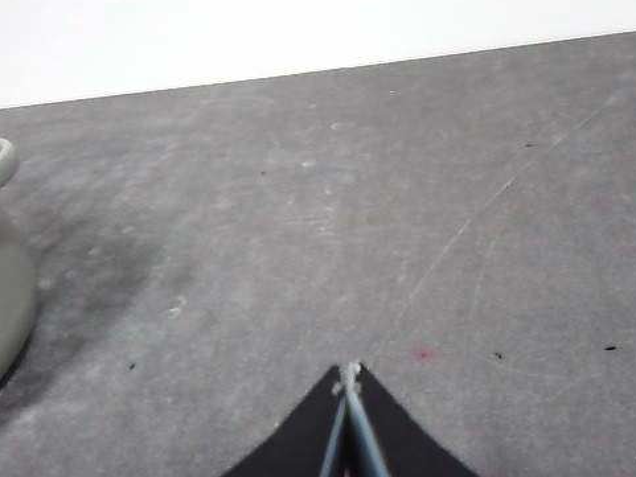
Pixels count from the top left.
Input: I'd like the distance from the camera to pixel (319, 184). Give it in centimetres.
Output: It's 48.4 cm away.
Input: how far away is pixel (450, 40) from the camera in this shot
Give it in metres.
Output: It's roughly 0.727 m from the lens.
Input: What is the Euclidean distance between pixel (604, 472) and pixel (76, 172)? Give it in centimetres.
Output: That's roughly 52.2 cm.
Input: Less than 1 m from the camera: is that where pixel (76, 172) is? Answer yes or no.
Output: yes
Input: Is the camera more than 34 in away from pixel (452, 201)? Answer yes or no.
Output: no
